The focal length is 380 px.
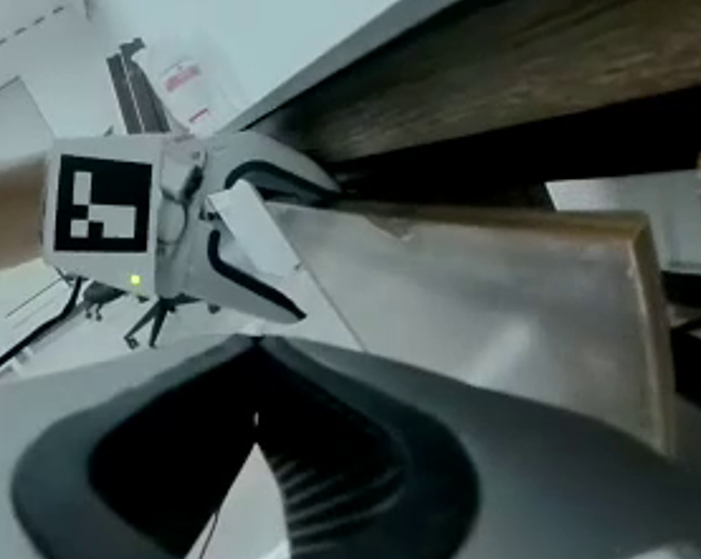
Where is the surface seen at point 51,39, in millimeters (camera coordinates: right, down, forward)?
(-2978, -2250, 2535)

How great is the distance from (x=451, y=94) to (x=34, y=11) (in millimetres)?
4265

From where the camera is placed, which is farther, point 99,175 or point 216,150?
point 216,150

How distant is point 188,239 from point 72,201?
7.4cm

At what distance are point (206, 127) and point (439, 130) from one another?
1.63 m

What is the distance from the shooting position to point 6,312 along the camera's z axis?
116.63 inches

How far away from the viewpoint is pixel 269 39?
3.534 ft

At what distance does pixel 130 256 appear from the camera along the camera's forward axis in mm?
187

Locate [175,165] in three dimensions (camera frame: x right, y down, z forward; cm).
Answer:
(-9.7, -6.0, 19.2)

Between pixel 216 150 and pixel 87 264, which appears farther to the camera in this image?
pixel 216 150

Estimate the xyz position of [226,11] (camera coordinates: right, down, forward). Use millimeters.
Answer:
(-432, -973, 1114)

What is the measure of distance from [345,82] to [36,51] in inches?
172.18

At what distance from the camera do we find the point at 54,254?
164mm

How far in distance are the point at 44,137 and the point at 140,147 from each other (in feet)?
13.68

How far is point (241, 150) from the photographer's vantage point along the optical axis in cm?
22.8

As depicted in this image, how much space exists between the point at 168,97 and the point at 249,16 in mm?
624

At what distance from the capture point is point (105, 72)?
291.9 cm

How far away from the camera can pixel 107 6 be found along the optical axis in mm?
2165

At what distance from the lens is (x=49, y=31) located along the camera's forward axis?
98.22 inches

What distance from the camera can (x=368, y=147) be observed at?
8.64 inches
